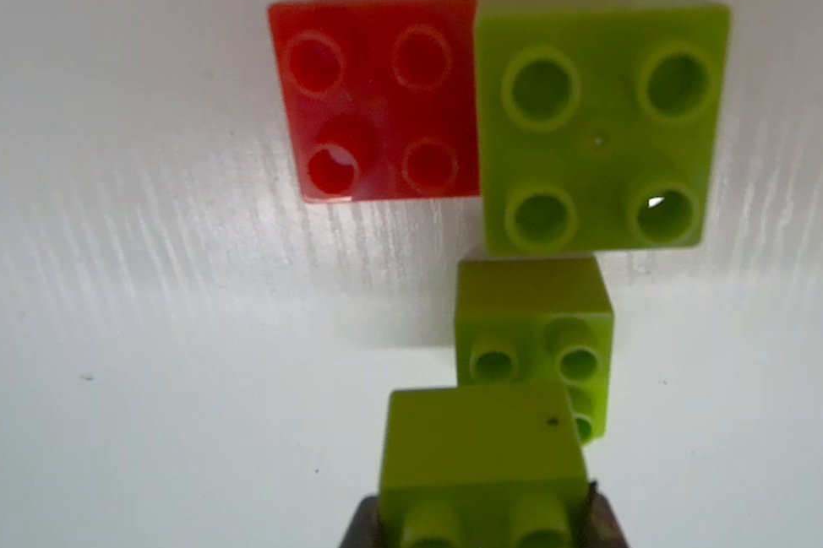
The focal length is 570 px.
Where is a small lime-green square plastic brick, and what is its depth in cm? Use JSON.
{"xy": [596, 66], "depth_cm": 7.3}
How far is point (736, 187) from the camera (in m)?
0.123
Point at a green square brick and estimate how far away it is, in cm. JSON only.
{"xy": [482, 474], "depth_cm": 8.5}
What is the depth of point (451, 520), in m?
0.084
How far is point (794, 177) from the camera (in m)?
0.123
